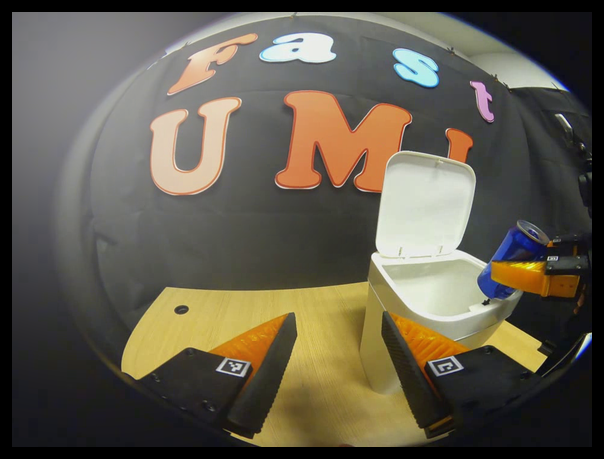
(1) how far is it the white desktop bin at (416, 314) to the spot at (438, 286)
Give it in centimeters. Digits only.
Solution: 25.7
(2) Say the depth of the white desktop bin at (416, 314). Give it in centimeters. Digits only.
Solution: 14.8
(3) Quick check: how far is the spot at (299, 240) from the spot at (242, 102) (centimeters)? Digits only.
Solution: 46.5
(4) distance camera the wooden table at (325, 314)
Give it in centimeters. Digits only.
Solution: 53.1
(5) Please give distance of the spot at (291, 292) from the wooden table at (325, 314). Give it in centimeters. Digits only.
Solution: 16.5
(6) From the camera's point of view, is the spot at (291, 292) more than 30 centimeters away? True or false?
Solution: True
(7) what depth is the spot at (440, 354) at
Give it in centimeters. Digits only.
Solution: 6.2
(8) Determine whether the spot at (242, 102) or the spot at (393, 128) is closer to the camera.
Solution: spot at (242, 102)
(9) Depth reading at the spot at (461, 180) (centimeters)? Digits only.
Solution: 25.6
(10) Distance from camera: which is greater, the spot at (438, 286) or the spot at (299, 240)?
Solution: spot at (299, 240)
